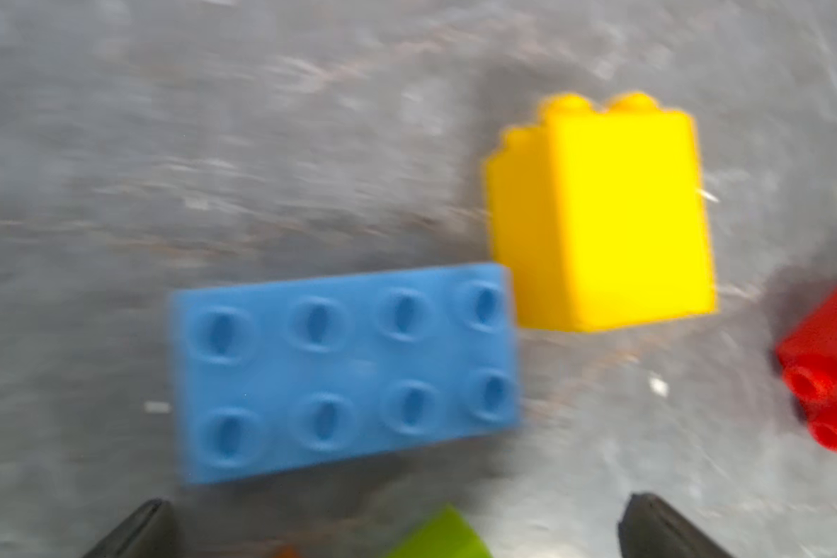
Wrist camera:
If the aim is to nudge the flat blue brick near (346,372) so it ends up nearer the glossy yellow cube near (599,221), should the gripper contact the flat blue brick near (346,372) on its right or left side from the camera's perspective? left
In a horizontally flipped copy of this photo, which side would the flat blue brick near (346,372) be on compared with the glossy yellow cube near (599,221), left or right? right
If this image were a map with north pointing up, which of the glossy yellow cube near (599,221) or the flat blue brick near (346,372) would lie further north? the glossy yellow cube
